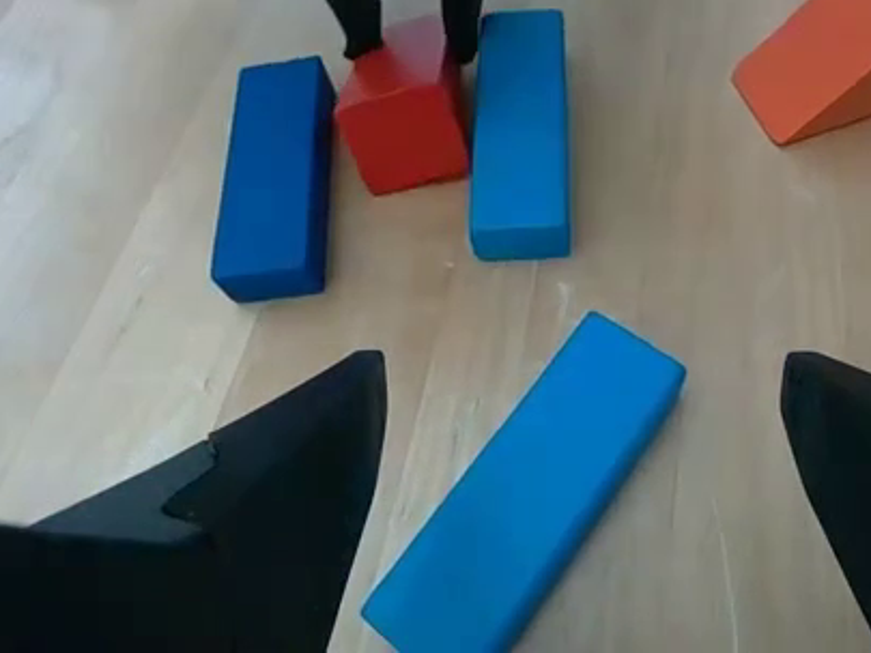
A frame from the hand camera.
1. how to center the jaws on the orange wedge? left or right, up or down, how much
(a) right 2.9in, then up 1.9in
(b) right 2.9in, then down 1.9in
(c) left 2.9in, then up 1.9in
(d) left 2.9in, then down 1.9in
a
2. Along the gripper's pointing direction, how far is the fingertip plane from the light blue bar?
0.7in
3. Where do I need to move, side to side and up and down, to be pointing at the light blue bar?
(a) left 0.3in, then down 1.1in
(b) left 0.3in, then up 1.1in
a
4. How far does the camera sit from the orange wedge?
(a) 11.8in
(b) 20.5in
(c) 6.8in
c
